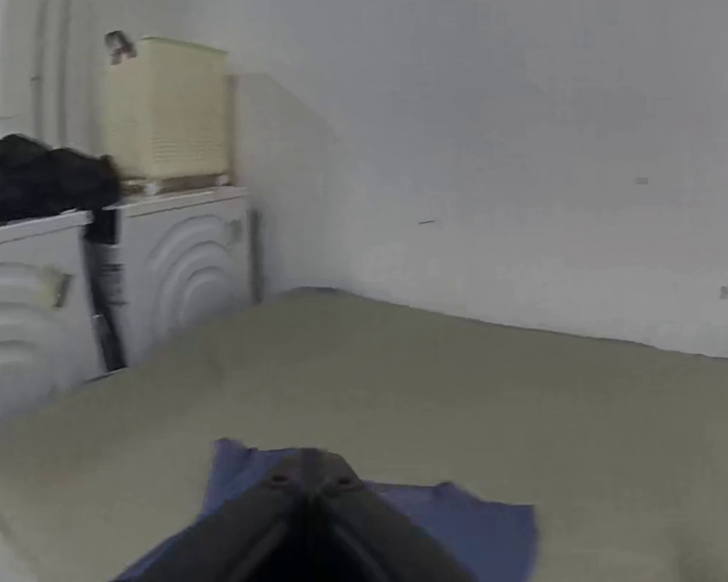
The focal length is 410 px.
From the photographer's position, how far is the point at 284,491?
3.37 inches

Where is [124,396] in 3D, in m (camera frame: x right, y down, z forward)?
(-0.448, 0.205, 0.676)

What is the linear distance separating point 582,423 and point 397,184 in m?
0.882

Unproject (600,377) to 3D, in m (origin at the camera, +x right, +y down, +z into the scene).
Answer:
(0.558, 0.203, 0.863)

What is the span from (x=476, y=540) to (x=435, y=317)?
80.7 centimetres

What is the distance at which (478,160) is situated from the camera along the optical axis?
3.828 ft

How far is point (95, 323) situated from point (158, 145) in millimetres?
588

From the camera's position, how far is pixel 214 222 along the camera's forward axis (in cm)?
117.5

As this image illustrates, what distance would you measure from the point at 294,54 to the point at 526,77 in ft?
2.532

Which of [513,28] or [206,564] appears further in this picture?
[513,28]

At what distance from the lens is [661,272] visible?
1.043m

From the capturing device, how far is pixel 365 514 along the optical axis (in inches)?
3.12

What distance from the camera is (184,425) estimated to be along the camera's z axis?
628 mm

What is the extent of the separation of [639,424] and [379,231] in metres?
0.943

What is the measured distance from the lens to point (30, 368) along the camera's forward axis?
641 mm

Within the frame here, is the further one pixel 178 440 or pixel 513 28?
pixel 513 28

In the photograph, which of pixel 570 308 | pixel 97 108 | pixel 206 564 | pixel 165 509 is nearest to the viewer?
pixel 206 564

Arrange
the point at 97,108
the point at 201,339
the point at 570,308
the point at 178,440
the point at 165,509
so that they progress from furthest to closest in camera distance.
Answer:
1. the point at 97,108
2. the point at 570,308
3. the point at 201,339
4. the point at 178,440
5. the point at 165,509

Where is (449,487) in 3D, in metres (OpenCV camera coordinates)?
(0.126, 0.275, 0.535)

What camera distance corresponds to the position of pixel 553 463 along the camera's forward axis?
0.580 metres

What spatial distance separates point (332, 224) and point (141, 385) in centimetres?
85.6

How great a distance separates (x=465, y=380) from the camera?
0.844m

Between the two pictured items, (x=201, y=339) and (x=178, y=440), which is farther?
(x=201, y=339)
